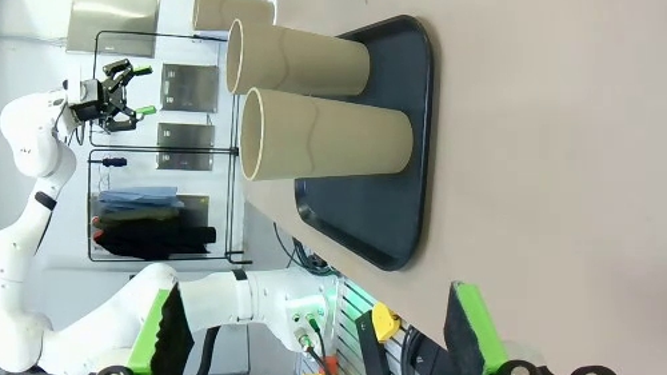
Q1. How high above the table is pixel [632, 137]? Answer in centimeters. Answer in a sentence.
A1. Its height is 0.0 cm.

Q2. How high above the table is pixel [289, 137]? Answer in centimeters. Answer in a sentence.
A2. Its height is 13.7 cm.

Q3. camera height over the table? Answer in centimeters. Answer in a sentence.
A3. It's 27.2 cm up.

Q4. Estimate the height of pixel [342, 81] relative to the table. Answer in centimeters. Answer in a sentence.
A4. It's 3.3 cm up.

